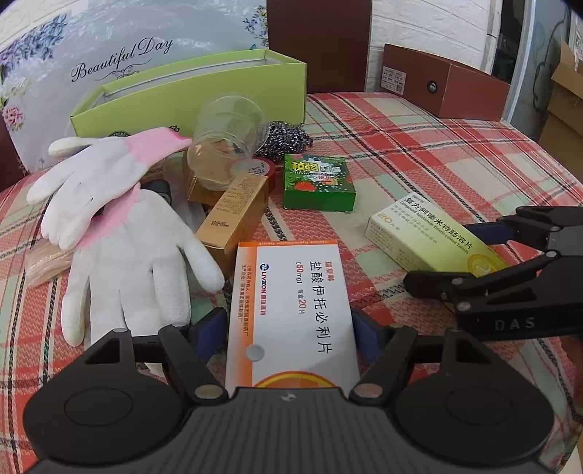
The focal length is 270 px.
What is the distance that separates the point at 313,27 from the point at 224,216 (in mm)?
418

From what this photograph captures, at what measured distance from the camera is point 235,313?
5.31 inches

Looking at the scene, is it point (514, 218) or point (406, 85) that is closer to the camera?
point (514, 218)

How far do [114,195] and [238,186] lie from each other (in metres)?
0.104

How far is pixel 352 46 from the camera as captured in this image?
0.407m

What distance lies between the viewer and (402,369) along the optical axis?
0.233 feet

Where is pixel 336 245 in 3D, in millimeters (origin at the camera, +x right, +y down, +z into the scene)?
(30, 0, 165)

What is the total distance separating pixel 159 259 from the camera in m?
0.148

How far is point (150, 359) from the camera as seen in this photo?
0.086 meters

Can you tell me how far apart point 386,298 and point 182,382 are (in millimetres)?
143

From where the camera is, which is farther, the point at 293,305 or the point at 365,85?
the point at 365,85

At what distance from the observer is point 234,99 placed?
20.9cm

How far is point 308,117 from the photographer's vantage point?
360 mm

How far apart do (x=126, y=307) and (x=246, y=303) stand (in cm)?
7.3

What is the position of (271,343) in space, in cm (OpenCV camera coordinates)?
(-0.8, 4.7, 12.5)

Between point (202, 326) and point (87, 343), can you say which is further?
point (87, 343)

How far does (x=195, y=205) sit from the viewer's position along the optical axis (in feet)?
0.739

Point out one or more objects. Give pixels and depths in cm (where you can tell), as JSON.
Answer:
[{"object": "open light-green box", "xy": [193, 91], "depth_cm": 24.5}, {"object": "gold carton", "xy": [233, 219], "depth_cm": 17.7}, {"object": "tipped clear plastic cup", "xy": [226, 139]}, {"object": "green box", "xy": [319, 184], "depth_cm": 22.2}, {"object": "brown box", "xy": [445, 86], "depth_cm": 35.2}, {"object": "white-and-orange medicine box", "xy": [292, 310], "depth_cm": 13.8}]
